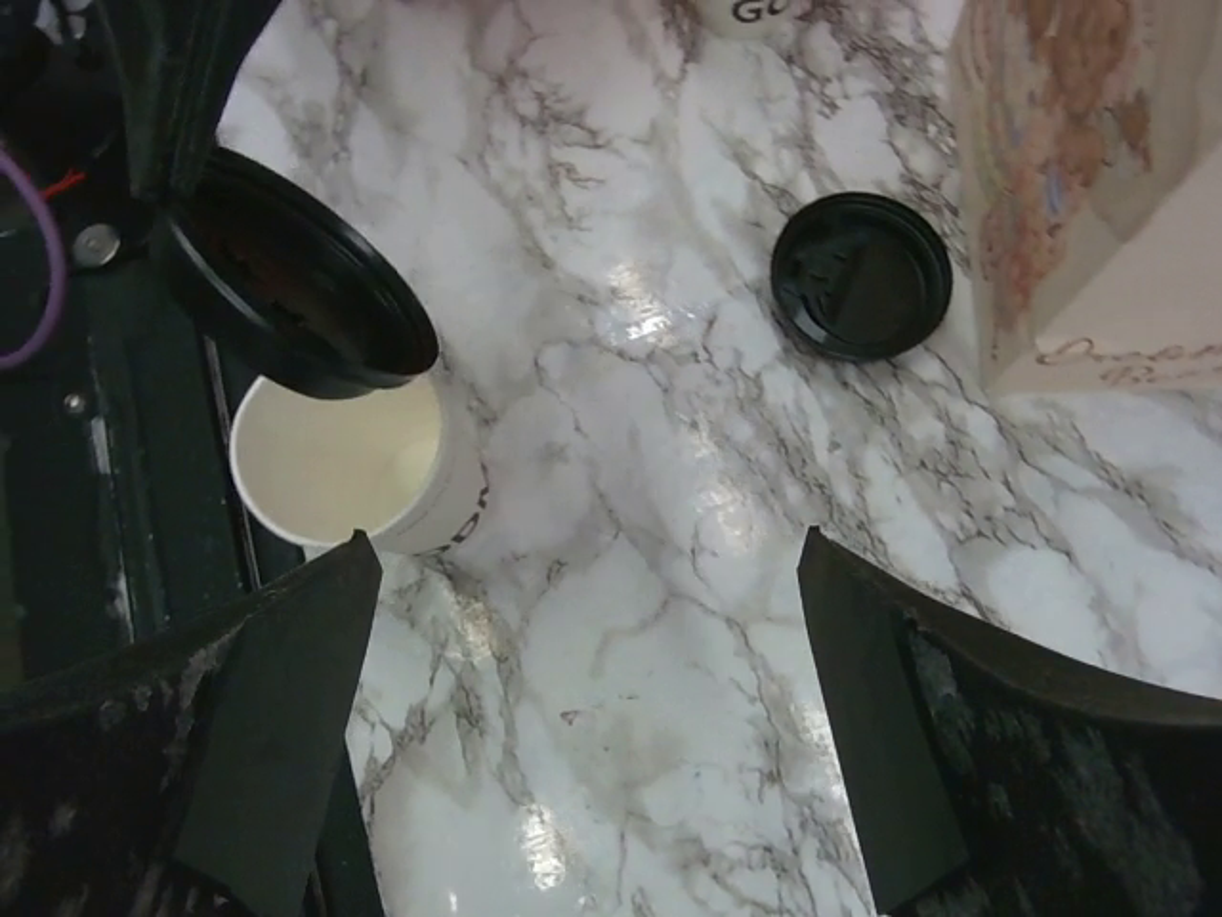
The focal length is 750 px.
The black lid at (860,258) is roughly 0.089 m across.
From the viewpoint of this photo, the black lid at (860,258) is 0.387 m away.
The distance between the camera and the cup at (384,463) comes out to 0.399 m.
